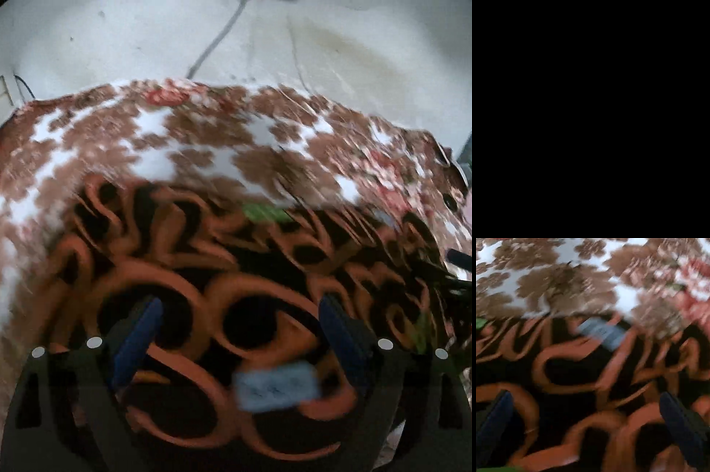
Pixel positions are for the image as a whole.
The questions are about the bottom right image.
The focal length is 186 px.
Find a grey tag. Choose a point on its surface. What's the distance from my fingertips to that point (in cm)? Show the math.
Where the fingertips would meet: at (589, 393), depth ≈ 12.9 cm
Grey tag: at (602, 330), depth ≈ 19.6 cm
Ahead = object depth − fingertip depth = 19.6 − 12.9 = 6.7 cm
Right of the fingertips ≈ 1.5 cm
Down from the fingertips ≈ -4.8 cm
Straight-line distance = √(ahead² + right² + down²) = √(6.7² + 1.5² + (-4.8)²) = 8.4 cm
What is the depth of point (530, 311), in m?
0.326
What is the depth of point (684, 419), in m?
0.080
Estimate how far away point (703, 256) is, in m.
0.445
